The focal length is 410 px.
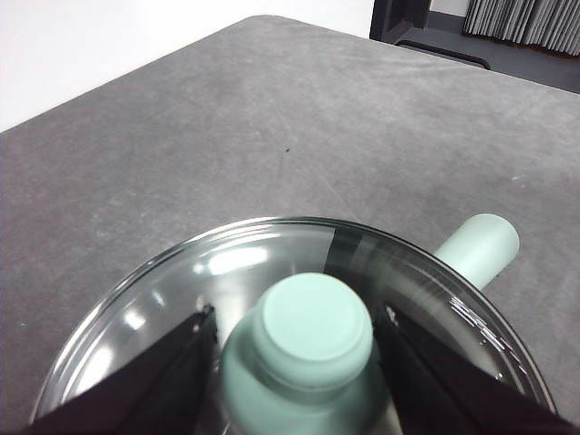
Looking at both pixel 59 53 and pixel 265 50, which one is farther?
pixel 265 50

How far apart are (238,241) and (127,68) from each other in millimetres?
514

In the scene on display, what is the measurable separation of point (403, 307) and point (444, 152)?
0.36m

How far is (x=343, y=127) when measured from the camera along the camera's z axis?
52.2 centimetres

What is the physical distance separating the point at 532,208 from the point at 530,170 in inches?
2.68

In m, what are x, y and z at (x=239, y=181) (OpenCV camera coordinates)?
(-0.053, -0.039, 0.437)

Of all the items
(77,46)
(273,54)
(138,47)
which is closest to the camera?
(77,46)

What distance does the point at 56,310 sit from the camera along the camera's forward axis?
0.32 meters

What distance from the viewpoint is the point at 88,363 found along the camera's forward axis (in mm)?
139

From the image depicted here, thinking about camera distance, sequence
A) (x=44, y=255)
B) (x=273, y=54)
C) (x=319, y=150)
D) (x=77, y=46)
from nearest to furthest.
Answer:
1. (x=44, y=255)
2. (x=319, y=150)
3. (x=77, y=46)
4. (x=273, y=54)

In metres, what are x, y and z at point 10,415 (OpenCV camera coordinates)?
(-0.175, 0.124, 0.261)

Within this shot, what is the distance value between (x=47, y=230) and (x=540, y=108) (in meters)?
0.62

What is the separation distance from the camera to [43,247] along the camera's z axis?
36.0 cm

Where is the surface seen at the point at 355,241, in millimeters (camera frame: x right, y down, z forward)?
(30, 11, 191)

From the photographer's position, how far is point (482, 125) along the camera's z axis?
53.7cm

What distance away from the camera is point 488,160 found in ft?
1.58

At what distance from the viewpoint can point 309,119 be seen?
1.746 ft

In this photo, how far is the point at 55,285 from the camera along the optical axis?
0.33 m

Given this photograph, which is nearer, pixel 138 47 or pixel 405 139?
pixel 405 139

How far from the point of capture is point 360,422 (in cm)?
10.5

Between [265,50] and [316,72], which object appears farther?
[265,50]

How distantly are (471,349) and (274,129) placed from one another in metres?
0.40

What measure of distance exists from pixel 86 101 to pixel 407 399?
56.1 centimetres
